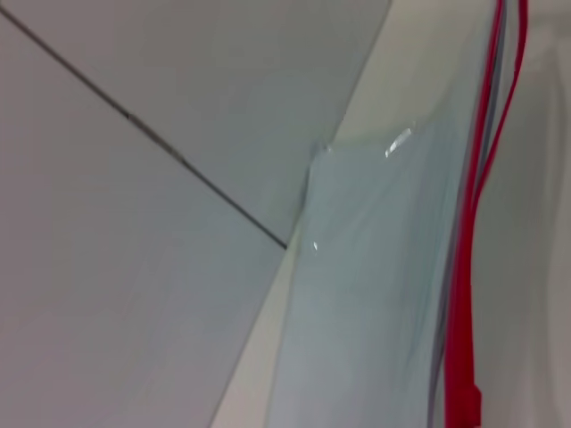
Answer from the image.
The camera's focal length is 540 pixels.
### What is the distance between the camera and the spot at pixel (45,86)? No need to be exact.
0.28 meters

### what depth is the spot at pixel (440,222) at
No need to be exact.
0.35 meters

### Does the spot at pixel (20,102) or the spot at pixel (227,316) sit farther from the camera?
the spot at pixel (227,316)

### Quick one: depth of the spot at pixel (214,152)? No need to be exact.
0.36 meters

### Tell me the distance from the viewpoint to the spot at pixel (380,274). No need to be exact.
0.35 meters

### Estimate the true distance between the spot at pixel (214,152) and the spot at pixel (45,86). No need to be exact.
0.11 meters

